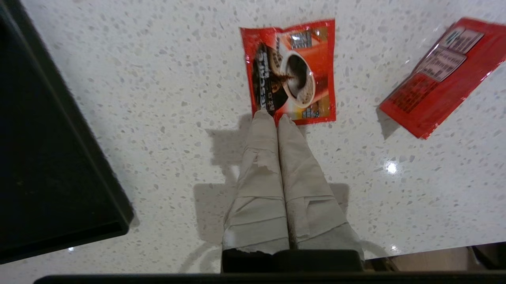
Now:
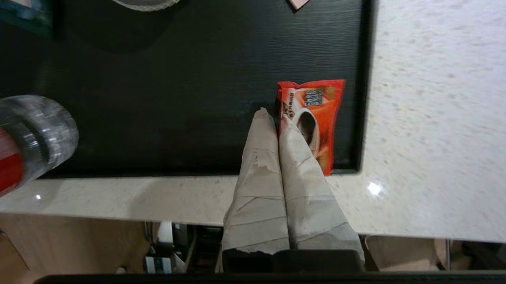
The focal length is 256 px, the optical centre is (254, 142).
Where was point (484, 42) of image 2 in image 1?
[181, 64]
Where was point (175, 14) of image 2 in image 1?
out of view
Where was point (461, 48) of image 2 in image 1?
[163, 77]
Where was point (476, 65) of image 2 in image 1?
[189, 90]
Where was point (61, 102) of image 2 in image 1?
out of view
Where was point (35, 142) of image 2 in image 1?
out of view
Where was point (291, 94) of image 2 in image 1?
moved
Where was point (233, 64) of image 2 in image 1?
out of view
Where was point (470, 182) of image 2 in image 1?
hidden
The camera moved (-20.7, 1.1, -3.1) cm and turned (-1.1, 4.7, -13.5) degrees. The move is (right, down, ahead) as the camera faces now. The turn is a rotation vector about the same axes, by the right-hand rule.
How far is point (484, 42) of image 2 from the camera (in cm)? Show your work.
Match in image 1: (181, 64)
Lens distortion: small
With the camera's turn undone = (181, 64) rotated by (1.1, -4.7, 13.5) degrees = (179, 39)
Parallax in x = 179 - 484 = -305 px
Pixels from centre = 179 - 254 = -75 px
Depth = (focal length × move right - pixels from centre × move ahead) / parallax = (256 × (-20.7) - (-75) × (-3.1)) / (-305) = (-5299.2 - 232.5) / (-305) = -5531.7 / (-305) = 18.1 cm
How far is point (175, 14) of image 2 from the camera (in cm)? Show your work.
Match in image 1: out of view, so can't triangulate
Depth by eye ≈ 18.8 cm
